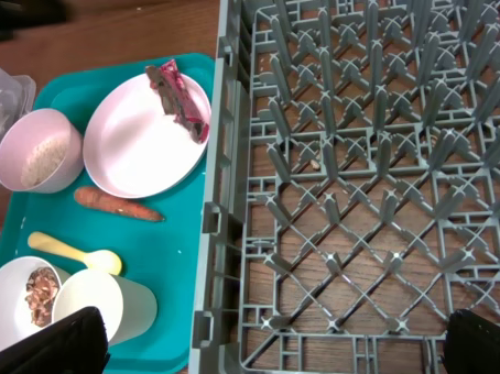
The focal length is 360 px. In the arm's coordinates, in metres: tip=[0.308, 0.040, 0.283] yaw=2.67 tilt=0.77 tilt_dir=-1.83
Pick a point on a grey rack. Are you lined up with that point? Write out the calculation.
Grey rack: pixel (422, 165)
Where the gripper would land if lowered straight down: (333, 317)
Offset right in the picture ≈ 0.100 m
Offset up in the picture ≈ 0.152 m
Picture right, in the arm's axes = (cos(yaw), sin(yaw)) = (cos(2.67), sin(2.67)) = (-0.891, 0.454)
Picture up, in the arm's axes = (-sin(yaw), cos(yaw)) = (-0.454, -0.891)
Move = offset right × picture right + offset up × picture up = 0.100 × (-0.891, 0.454) + 0.152 × (-0.454, -0.891) = (-0.158, -0.090) m
New position = tip + move = (0.308, 0.040) + (-0.158, -0.090) = (0.150, -0.050) m
Distance to move = √((-0.158)² + (-0.090)²) = 0.182 m
Lined up (within 0.02 m)? 0.182 ≥ 0.02, so no
